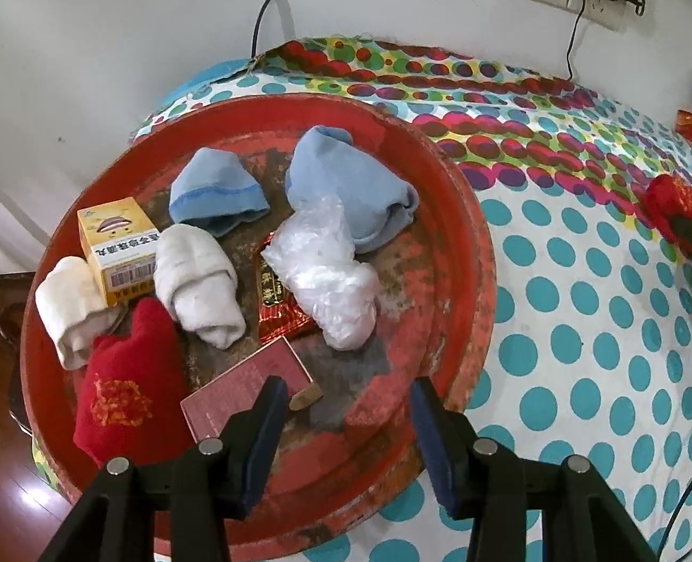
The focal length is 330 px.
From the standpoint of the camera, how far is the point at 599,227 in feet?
0.644

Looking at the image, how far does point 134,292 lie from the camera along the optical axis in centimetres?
17.5

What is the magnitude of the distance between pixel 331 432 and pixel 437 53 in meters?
0.401

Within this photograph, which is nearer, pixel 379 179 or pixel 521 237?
pixel 379 179

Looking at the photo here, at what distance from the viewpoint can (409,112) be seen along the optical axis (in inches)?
10.34

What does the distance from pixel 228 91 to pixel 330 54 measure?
12.2 cm

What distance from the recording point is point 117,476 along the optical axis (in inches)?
2.19

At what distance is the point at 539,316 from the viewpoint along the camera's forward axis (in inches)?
6.64

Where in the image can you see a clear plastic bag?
[327, 270]

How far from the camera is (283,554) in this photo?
8.9 cm

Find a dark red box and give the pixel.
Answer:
(242, 392)

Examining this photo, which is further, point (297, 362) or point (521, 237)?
point (521, 237)

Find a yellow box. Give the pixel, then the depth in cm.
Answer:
(120, 249), 16.6 cm

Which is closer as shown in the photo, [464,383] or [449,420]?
[449,420]

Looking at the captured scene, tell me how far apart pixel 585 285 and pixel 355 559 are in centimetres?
21.3

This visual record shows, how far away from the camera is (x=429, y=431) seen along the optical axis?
0.283 feet

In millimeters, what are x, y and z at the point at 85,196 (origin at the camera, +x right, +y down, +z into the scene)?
(-230, -78, 213)

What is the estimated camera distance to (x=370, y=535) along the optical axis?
0.122m

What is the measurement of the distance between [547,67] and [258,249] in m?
0.418

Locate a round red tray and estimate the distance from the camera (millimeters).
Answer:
[465, 270], 162 millimeters

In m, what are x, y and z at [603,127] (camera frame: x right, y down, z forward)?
(0.304, -0.188, 0.264)
